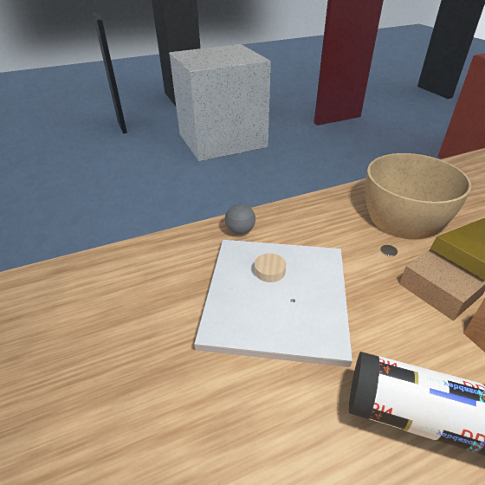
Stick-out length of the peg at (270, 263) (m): 0.012
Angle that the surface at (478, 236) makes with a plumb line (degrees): 76
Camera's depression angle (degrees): 40
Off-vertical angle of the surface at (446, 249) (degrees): 14
